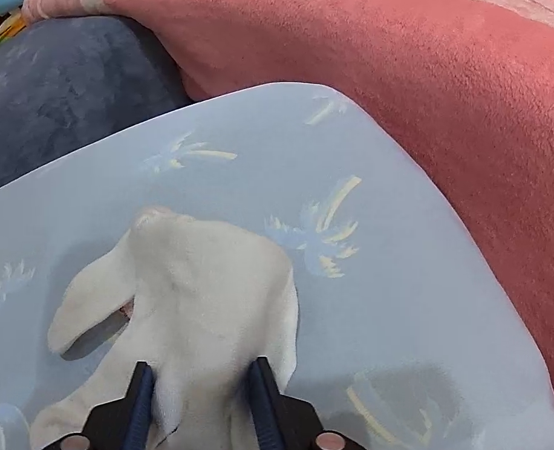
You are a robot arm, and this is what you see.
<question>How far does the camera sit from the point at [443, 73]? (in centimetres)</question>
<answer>The camera is 18.9 centimetres from the point at [443, 73].</answer>
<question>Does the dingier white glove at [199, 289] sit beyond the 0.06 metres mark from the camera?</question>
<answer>Yes.</answer>
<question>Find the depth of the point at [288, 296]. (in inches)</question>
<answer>4.6 inches from the camera.</answer>
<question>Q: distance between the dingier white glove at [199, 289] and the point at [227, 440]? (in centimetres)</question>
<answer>I get 4.4 centimetres.</answer>
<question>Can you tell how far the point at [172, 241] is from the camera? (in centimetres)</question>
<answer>11.3 centimetres or so.</answer>
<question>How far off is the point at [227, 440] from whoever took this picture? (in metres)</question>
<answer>0.092 metres or so.</answer>
